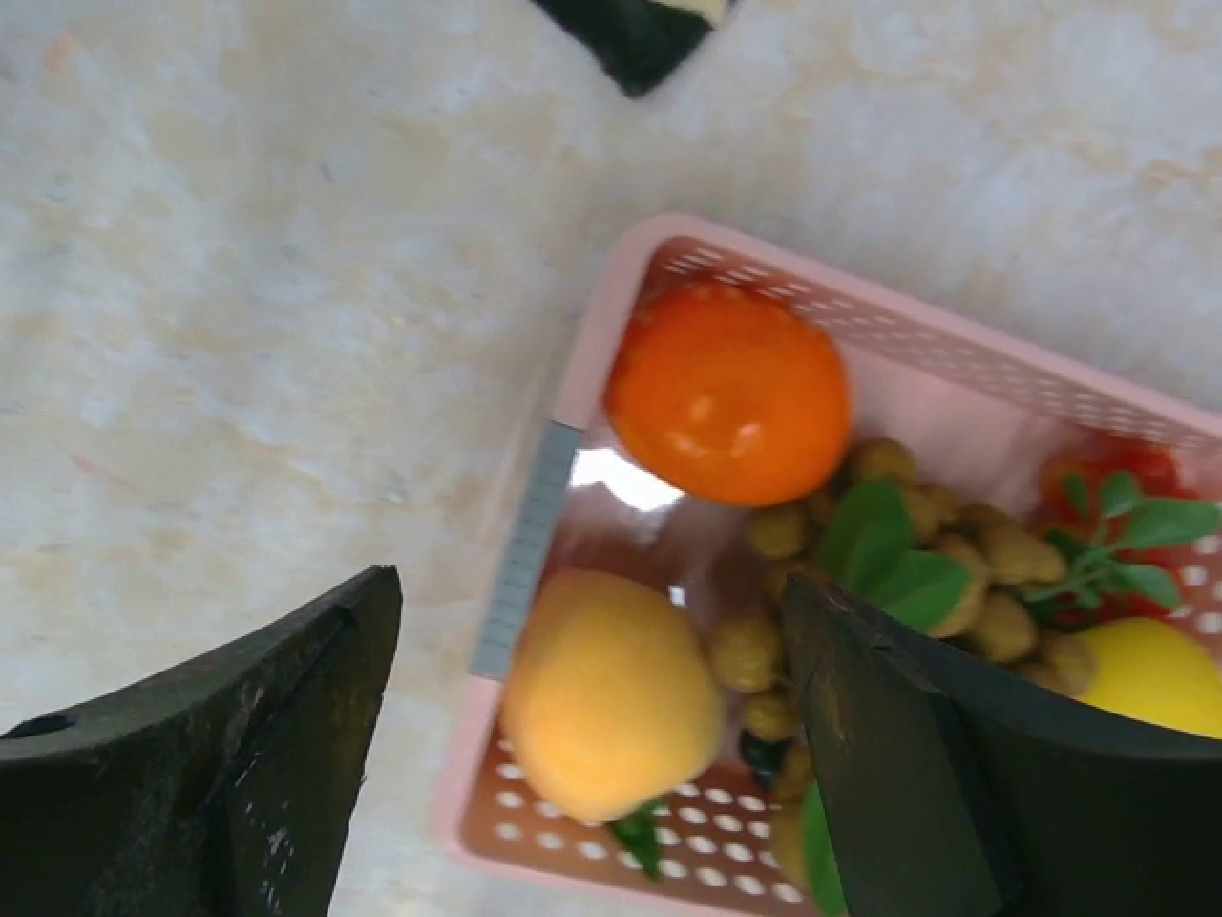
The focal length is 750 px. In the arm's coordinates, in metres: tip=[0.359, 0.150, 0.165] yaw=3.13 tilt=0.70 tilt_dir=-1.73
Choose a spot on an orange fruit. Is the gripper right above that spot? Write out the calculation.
Orange fruit: at (728, 400)
Going straight down, the gripper lands at: (565, 493)
Gap right in the image ≈ 0.049 m
Gap up in the image ≈ 0.026 m
Image right, in the arm's axes = (cos(yaw), sin(yaw)) = (cos(3.13), sin(3.13)) = (-1.000, 0.012)
Image up, in the arm's axes = (-sin(yaw), cos(yaw)) = (-0.012, -1.000)
Move = gap right · image right + gap up · image up = 0.049 · (-1.000, 0.012) + 0.026 · (-0.012, -1.000) = (-0.049, -0.025) m
Target = tip + move = (0.359, 0.150) + (-0.049, -0.025) = (0.310, 0.125) m
Length of the move = √((-0.049)² + (-0.025)²) = 0.055 m
Lined up (within 0.02 m)? 0.055 ≥ 0.02, so no
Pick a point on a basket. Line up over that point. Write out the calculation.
Basket: at (974, 396)
Going straight down, the gripper lands at: (565, 493)
Gap right in the image ≈ 0.176 m
Gap up in the image ≈ 0.020 m
Image right, in the arm's axes = (cos(yaw), sin(yaw)) = (cos(3.13), sin(3.13)) = (-1.000, 0.012)
Image up, in the arm's axes = (-sin(yaw), cos(yaw)) = (-0.012, -1.000)
Move = gap right · image right + gap up · image up = 0.176 · (-1.000, 0.012) + 0.020 · (-0.012, -1.000) = (-0.176, -0.018) m
Target = tip + move = (0.359, 0.150) + (-0.176, -0.018) = (0.183, 0.132) m
Length of the move = √((-0.176)² + (-0.018)²) = 0.177 m
Lined up before moving (within 0.02 m)? 0.177 ≥ 0.02, so no
